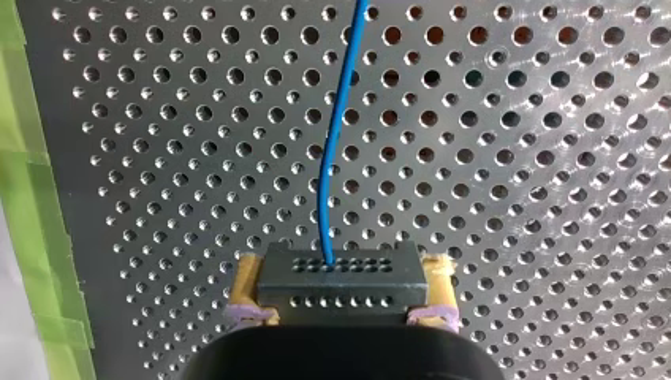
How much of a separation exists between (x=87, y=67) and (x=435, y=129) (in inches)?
7.64

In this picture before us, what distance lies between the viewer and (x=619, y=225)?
269mm

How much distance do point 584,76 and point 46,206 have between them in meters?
0.324

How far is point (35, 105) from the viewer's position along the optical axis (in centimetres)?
27.7

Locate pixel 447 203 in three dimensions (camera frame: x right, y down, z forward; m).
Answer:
(0.063, 0.000, 0.275)

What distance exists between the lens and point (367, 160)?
0.269 metres

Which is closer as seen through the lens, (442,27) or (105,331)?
(442,27)

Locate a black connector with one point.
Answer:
(341, 274)

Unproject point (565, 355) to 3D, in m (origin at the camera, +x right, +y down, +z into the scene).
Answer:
(0.149, 0.099, 0.312)

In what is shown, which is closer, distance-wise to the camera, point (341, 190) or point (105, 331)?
point (341, 190)

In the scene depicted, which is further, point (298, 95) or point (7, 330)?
point (7, 330)

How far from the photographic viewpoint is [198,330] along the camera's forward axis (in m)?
0.337

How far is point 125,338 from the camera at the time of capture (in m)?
0.351

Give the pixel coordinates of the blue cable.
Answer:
(333,141)

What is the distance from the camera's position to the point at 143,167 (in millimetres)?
286

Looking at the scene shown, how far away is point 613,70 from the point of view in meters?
0.233

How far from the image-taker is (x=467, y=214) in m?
0.276

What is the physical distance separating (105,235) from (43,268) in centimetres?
6.0

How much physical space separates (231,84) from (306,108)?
42mm
